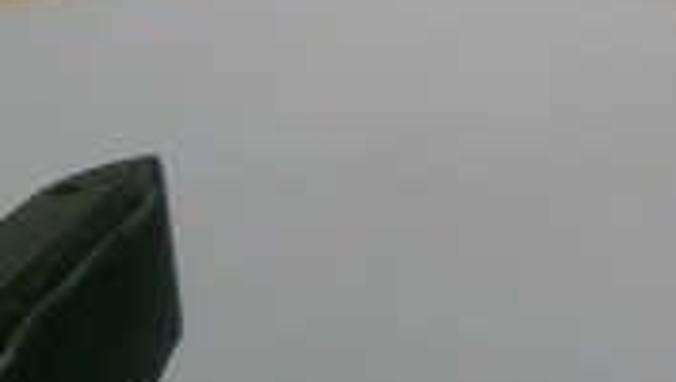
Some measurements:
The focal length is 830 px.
Prompt: camera distance: the spot at column 349, row 242 less than the spot at column 643, row 112?
Response: Yes.

Prompt: please estimate depth for the spot at column 601, row 63
I need it in inches.
Response: 14.3

Prompt: Can you estimate how far the spot at column 601, row 63 is from the spot at column 261, row 288 in inches?
Response: 7.8

